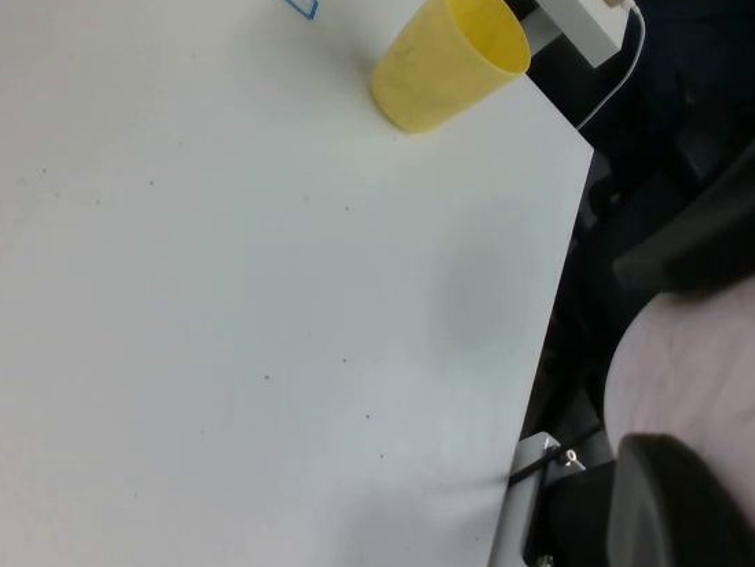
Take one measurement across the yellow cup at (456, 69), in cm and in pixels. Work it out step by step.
Real span ≈ 6.5 cm
Edges: (409, 22), (483, 96)
Span in pixels = √((483 - 409)² + (96 - 22)²) = 105 px
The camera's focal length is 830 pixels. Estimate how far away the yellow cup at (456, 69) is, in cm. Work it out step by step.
Distance = focal length · real span / span in pixels = 830 · 6.5 / 105 = 51.4 cm
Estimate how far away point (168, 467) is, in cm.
32.0
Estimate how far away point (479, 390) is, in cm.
47.9
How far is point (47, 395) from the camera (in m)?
0.303
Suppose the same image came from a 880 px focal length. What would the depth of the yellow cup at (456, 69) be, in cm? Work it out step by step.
Distance = focal length · real span / span in pixels = 880 · 6.5 / 105 = 54.5 cm
